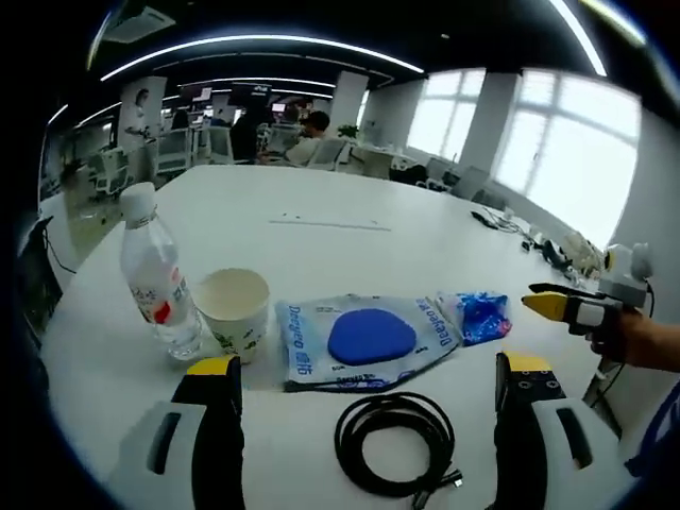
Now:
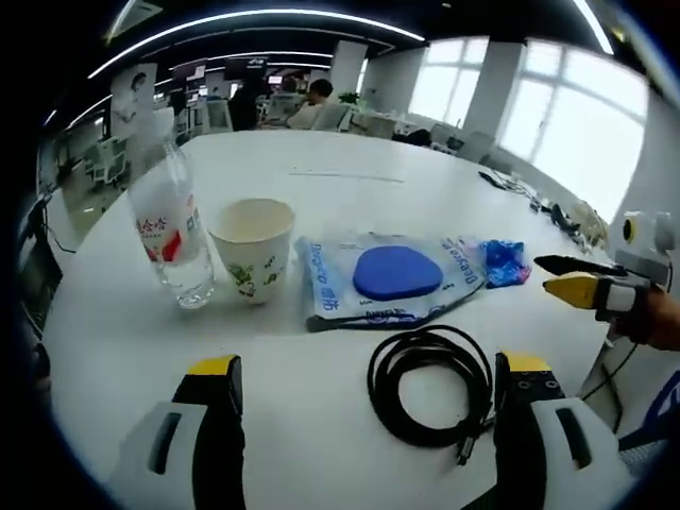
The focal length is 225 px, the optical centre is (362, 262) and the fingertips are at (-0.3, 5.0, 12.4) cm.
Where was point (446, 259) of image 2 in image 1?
[422, 322]
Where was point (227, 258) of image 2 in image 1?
[211, 326]
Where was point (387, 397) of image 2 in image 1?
[351, 453]
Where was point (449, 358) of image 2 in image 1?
[414, 421]
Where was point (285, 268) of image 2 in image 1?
[263, 333]
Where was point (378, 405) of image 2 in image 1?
[343, 460]
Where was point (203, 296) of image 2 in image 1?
[193, 350]
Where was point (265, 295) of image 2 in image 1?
[246, 357]
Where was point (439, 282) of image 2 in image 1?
[412, 345]
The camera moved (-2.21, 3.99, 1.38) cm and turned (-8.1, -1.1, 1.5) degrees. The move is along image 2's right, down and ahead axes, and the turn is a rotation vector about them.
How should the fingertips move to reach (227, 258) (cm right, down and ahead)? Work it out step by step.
Match in image 1: (211, 326)
Lens distortion: too large to triangulate
Depth by eye: about 15.3 cm
Right of the camera: about -10.5 cm
Down from the camera: about -0.3 cm
Offset = (right, down, depth) - fingertips = (-10.5, -0.3, 15.3) - (-0.3, 5.0, 12.4) = (-10.2, -5.3, 2.9) cm
If I closed now, would that point be between the fingertips? no
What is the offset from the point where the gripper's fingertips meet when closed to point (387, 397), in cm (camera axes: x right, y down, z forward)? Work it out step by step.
Match in image 1: (351, 453)
Lens distortion: too large to triangulate
Depth by eye: about 14.9 cm
Right of the camera: about 1.9 cm
Down from the camera: about 10.3 cm
Offset = (right, down, depth) - fingertips = (1.9, 10.3, 14.9) - (-0.3, 5.0, 12.4) = (2.2, 5.3, 2.5) cm
If I closed now, would that point be between the fingertips? no
